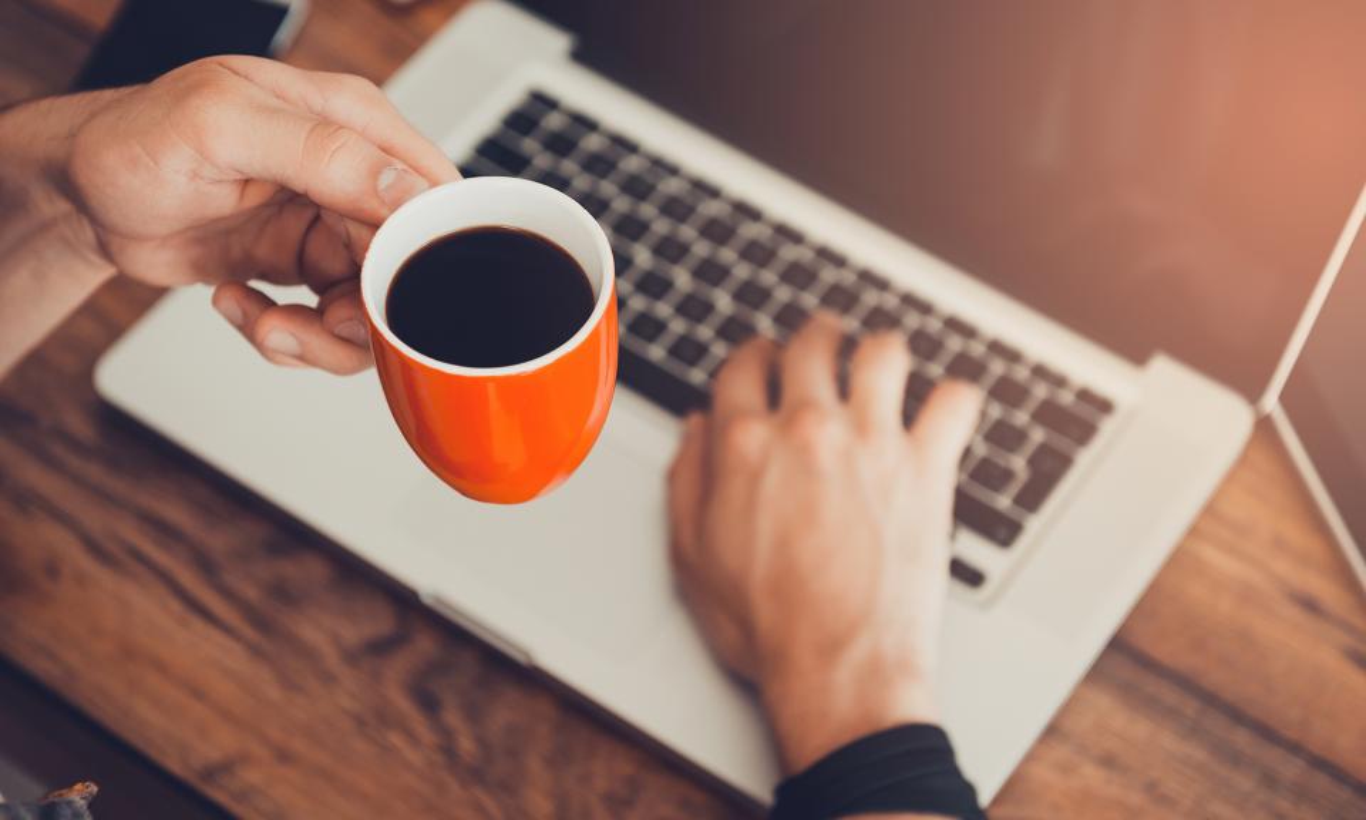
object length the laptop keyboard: 267mm
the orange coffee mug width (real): 71mm
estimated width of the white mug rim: 73mm
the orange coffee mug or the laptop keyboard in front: the orange coffee mug
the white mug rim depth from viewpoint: 596mm
